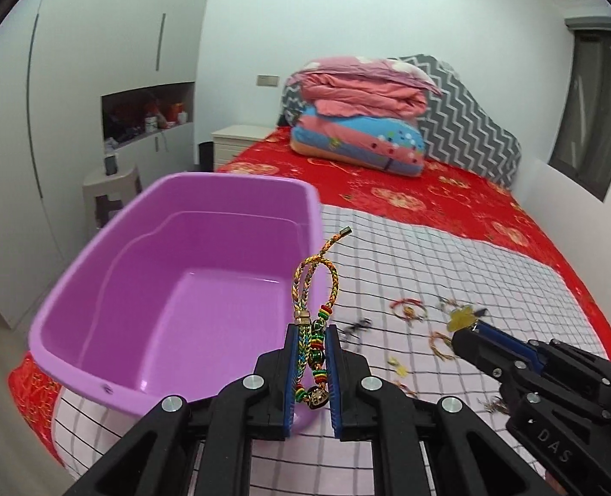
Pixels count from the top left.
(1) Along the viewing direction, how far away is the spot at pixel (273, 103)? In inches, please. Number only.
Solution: 72.6
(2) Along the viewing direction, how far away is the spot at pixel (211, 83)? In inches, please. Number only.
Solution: 70.9
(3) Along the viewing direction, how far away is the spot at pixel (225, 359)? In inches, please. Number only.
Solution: 13.0
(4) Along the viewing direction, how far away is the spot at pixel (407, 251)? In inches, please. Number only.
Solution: 24.7
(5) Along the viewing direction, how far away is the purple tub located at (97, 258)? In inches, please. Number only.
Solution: 8.6
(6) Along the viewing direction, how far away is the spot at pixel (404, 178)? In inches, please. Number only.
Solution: 45.8
